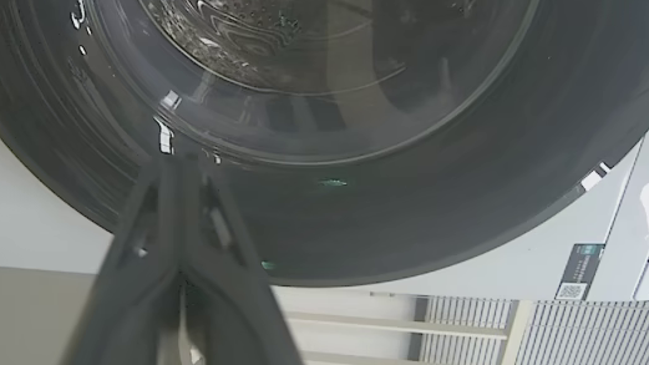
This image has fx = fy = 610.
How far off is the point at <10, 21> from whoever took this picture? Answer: Its depth is about 13 in.
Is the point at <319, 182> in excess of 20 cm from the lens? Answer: yes
